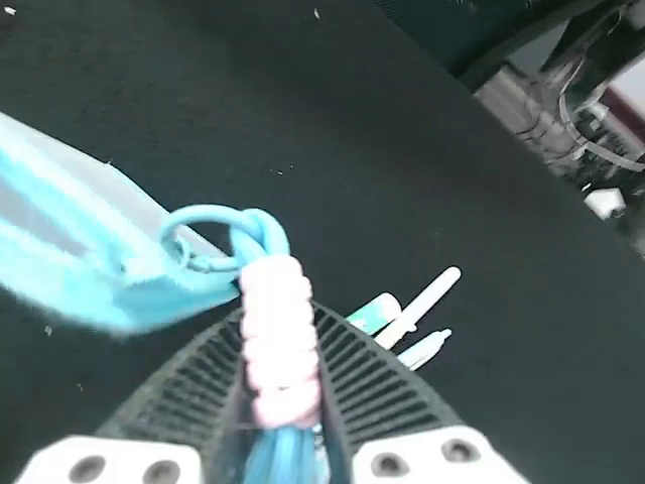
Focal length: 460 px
[INFO] lens-to-spot at [145, 129] distance: 34.0 centimeters
[INFO] the spot at [330, 337] depth from viewpoint: 11.8 centimeters
[INFO] distance camera to the spot at [344, 246]: 35.1 centimeters
[INFO] the spot at [300, 250] depth: 34.0 centimeters
[INFO] est. distance the spot at [344, 246] to the spot at [300, 250]: 3.5 centimeters
[INFO] measured depth of the spot at [152, 178]: 33.0 centimeters
[INFO] measured depth of the spot at [421, 328]: 34.4 centimeters
